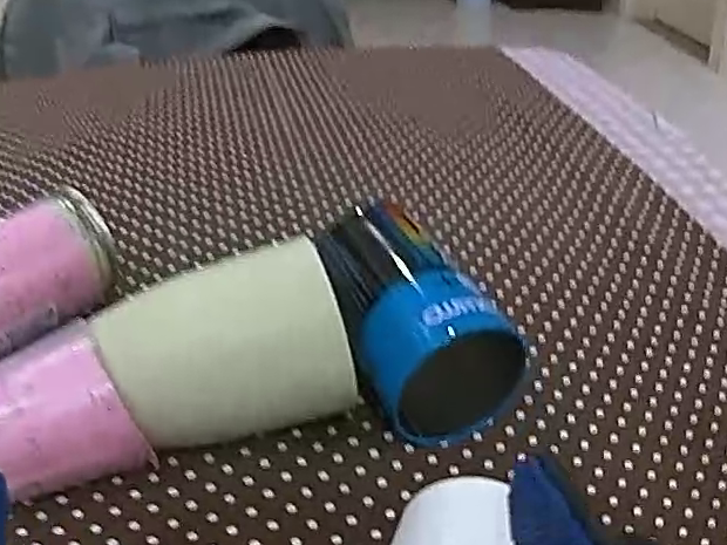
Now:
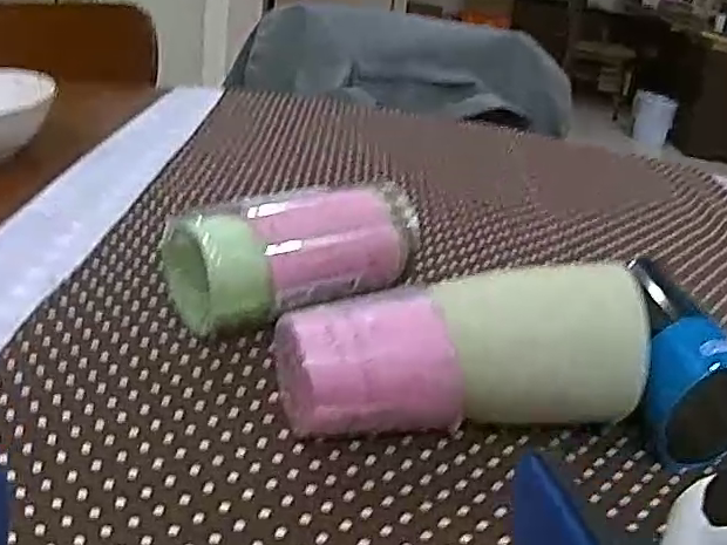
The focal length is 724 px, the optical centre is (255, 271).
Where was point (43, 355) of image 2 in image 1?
out of view
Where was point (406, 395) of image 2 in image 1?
[81, 450]
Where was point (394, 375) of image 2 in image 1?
[61, 434]
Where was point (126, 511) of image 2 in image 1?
out of view
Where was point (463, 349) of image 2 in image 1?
[131, 388]
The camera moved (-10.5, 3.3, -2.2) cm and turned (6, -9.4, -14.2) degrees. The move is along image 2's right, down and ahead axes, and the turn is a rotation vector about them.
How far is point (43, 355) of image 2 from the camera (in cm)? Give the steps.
Match in image 1: out of view, so can't triangulate
Estimated depth ≈ 35.2 cm
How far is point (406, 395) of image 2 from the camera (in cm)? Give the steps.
Match in image 1: (81, 450)
Lens distortion: too large to triangulate
Estimated depth ≈ 29.3 cm
